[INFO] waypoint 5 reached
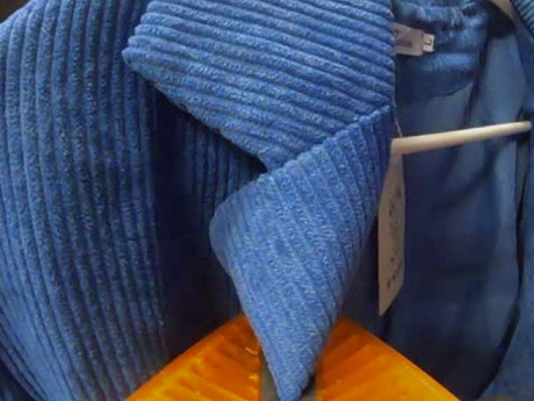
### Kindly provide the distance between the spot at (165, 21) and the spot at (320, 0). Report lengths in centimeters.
~3.7 centimeters

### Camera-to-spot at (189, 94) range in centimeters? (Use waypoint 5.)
~9.1 centimeters

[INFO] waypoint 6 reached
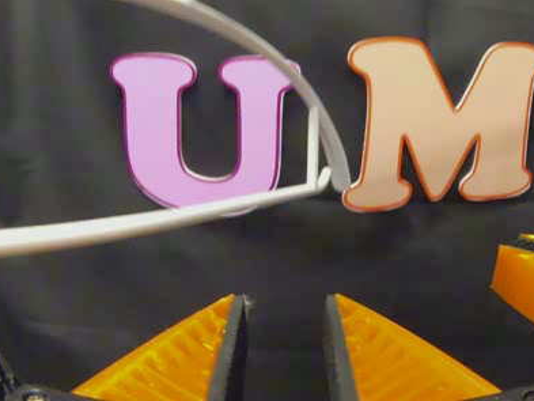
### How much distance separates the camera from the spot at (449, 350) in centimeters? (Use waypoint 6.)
~71.9 centimeters

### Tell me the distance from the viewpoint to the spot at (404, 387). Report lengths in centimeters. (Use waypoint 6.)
~10.2 centimeters

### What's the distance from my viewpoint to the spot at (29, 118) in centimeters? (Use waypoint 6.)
~67.0 centimeters

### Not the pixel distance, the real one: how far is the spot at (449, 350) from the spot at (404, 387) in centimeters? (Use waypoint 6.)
~73.4 centimeters

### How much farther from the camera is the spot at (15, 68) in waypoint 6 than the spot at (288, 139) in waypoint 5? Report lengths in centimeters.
56.3 centimeters

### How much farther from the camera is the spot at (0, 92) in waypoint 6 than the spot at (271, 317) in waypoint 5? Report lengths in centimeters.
57.1 centimeters

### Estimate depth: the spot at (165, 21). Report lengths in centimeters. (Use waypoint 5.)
~8.8 centimeters

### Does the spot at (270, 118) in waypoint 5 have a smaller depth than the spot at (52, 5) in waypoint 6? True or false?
True

